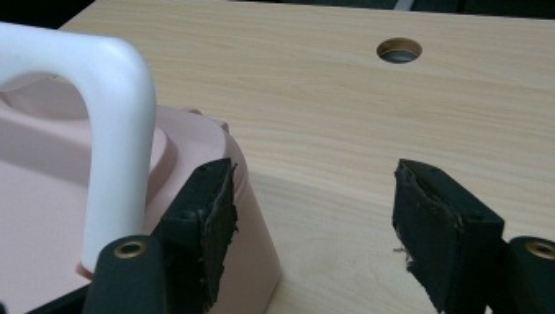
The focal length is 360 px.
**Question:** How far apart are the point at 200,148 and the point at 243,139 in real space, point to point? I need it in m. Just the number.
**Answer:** 0.187

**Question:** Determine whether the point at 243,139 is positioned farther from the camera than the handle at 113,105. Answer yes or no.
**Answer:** yes

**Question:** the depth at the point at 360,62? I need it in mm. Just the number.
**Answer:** 401

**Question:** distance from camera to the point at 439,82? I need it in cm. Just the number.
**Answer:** 35.9

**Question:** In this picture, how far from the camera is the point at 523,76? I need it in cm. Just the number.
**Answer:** 34.4

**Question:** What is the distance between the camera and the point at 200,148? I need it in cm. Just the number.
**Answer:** 17.2

